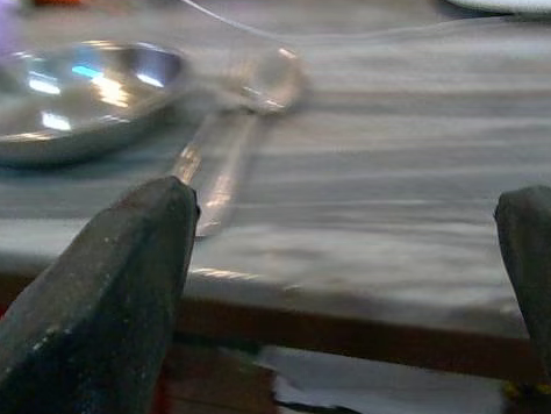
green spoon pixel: green spoon not found
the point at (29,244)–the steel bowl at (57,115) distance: 137 mm
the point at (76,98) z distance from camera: 347 mm
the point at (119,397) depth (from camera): 69 mm
